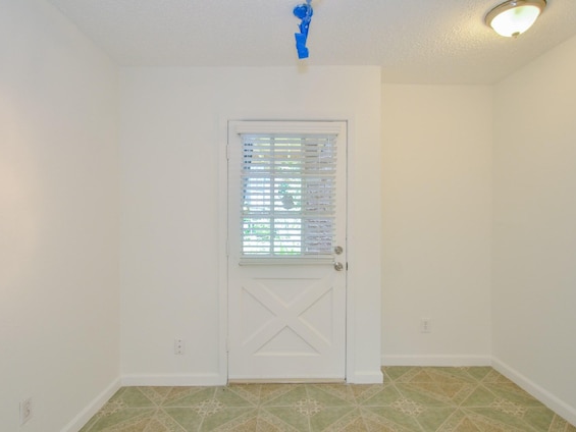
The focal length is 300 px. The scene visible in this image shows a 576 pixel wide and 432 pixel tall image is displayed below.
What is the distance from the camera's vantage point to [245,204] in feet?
7.63

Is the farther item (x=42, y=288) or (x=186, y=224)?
(x=186, y=224)

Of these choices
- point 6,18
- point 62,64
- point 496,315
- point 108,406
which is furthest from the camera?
point 496,315

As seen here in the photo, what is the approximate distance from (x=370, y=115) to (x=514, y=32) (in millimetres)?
955

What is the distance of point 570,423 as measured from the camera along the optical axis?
1.90 meters

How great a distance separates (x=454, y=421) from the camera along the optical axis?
193cm

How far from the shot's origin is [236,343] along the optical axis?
92.6 inches

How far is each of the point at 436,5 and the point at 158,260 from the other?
98.6 inches

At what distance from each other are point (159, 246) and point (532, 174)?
2942 millimetres

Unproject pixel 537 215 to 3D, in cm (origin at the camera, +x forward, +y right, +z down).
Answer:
(221, 187, 0)

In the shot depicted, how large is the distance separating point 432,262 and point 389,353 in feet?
2.97

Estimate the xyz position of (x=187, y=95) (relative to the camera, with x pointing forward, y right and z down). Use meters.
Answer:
(2.35, -0.80, -0.96)

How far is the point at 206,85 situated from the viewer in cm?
235

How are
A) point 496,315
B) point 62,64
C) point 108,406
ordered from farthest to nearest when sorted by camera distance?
1. point 496,315
2. point 108,406
3. point 62,64

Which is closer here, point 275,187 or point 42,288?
point 42,288

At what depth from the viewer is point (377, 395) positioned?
219 centimetres

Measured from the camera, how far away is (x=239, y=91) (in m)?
2.35

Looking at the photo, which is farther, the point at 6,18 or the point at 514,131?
the point at 514,131

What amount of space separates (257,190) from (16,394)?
1.76 metres

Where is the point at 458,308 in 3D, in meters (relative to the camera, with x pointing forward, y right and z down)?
(2.67, 1.54, 0.83)

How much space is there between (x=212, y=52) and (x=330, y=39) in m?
0.85

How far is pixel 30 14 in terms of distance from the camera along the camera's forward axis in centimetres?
153

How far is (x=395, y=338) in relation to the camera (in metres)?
2.67
